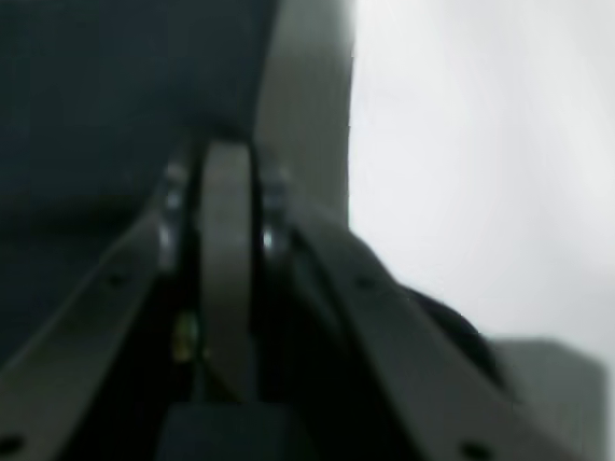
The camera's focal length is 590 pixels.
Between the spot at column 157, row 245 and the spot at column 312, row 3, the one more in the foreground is the spot at column 157, row 245.
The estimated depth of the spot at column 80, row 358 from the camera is 68 mm.
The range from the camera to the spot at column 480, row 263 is 216 mm.
